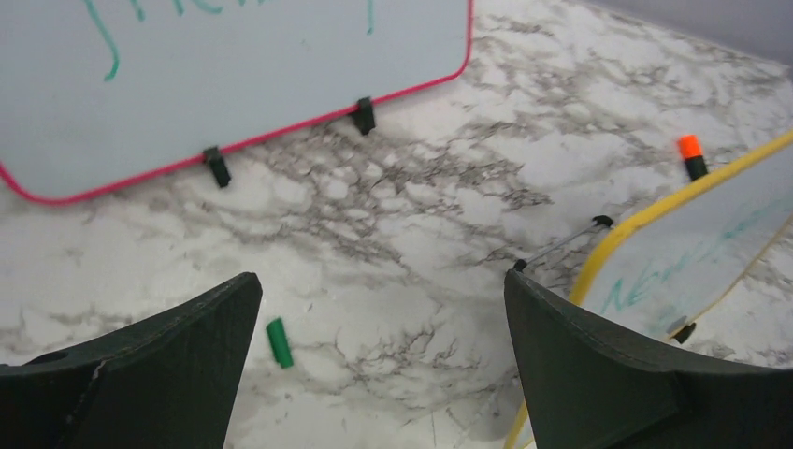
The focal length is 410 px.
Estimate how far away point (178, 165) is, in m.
0.336
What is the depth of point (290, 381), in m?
0.340
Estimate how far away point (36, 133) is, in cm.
27.4
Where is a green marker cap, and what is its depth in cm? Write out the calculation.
Pixel: (276, 336)
Edge pixels: (273, 321), (285, 368)
Size in the image = sqrt((285 - 273)^2 + (368 - 321)^2) = 49 px
Physical size: about 4.0 cm
Distance from the camera = focal length * physical size / size in the image = 410 * 4.0 / 49 = 33.5 cm
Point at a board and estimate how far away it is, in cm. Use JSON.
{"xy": [147, 81], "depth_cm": 29.3}
